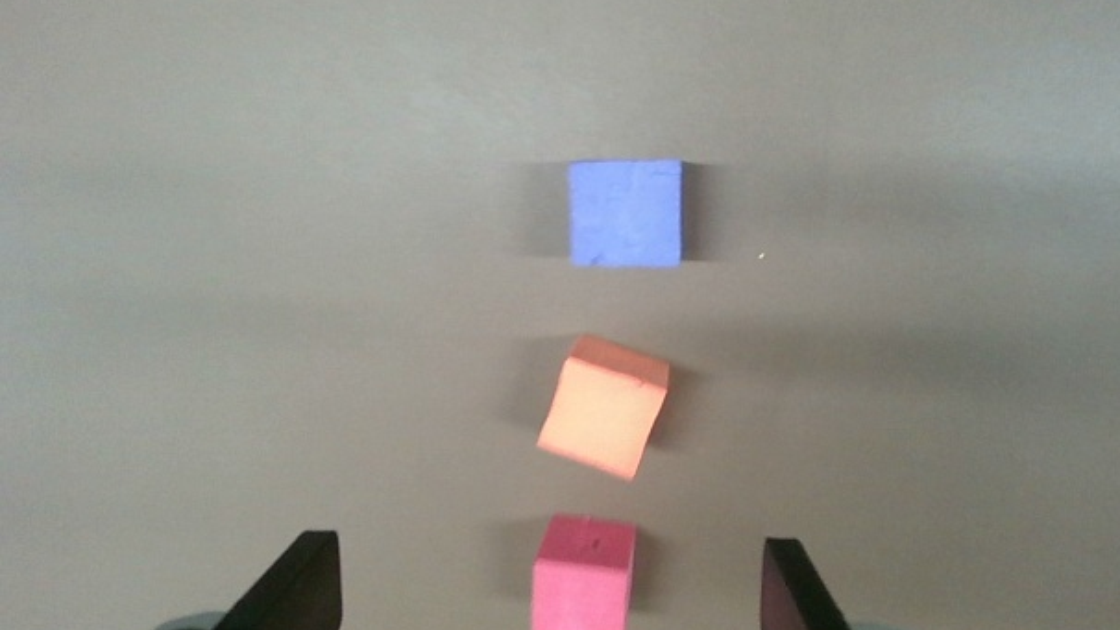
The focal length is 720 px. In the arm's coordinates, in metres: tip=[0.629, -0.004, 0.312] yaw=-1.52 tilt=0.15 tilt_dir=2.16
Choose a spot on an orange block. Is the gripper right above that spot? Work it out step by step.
Orange block: pixel (614, 387)
Spot straight below the gripper: (643, 322)
Offset right in the image ≈ -0.013 m
Offset up in the image ≈ -0.027 m
Image right, in the arm's axes = (cos(yaw), sin(yaw)) = (cos(-1.52), sin(-1.52)) = (0.051, -0.999)
Image up, in the arm's axes = (-sin(yaw), cos(yaw)) = (0.999, 0.051)
Move = offset right × image right + offset up × image up = -0.013 × (0.051, -0.999) + (-0.027) × (0.999, 0.051) = (-0.028, 0.012) m
New position = tip + move = (0.629, -0.004) + (-0.028, 0.012) = (0.601, 0.008) m
Length of the move = √((-0.028)² + 0.012²) = 0.030 m
Lined up (within 0.02 m)? 0.030 ≥ 0.02, so no
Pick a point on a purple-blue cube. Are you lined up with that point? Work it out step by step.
Purple-blue cube: pixel (625, 202)
Spot straight below the gripper: (643, 322)
Offset right in the image ≈ -0.004 m
Offset up in the image ≈ 0.080 m
Image right, in the arm's axes = (cos(yaw), sin(yaw)) = (cos(-1.52), sin(-1.52)) = (0.051, -0.999)
Image up, in the arm's axes = (-sin(yaw), cos(yaw)) = (0.999, 0.051)
Move = offset right × image right + offset up × image up = -0.004 × (0.051, -0.999) + 0.080 × (0.999, 0.051) = (0.080, 0.008) m
New position = tip + move = (0.629, -0.004) + (0.080, 0.008) = (0.709, 0.004) m
Length of the move = √(0.080² + 0.008²) = 0.080 m
Lined up (within 0.02 m)? 0.080 ≥ 0.02, so no
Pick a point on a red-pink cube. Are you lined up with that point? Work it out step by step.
Red-pink cube: pixel (584, 553)
Spot straight below the gripper: (643, 322)
Offset right in the image ≈ -0.037 m
Offset up in the image ≈ -0.146 m
Image right, in the arm's axes = (cos(yaw), sin(yaw)) = (cos(-1.52), sin(-1.52)) = (0.051, -0.999)
Image up, in the arm's axes = (-sin(yaw), cos(yaw)) = (0.999, 0.051)
Move = offset right × image right + offset up × image up = -0.037 × (0.051, -0.999) + (-0.146) × (0.999, 0.051) = (-0.148, 0.030) m
New position = tip + move = (0.629, -0.004) + (-0.148, 0.030) = (0.481, 0.026) m
Length of the move = √((-0.148)² + 0.030²) = 0.151 m
Lined up (within 0.02 m)? 0.151 ≥ 0.02, so no
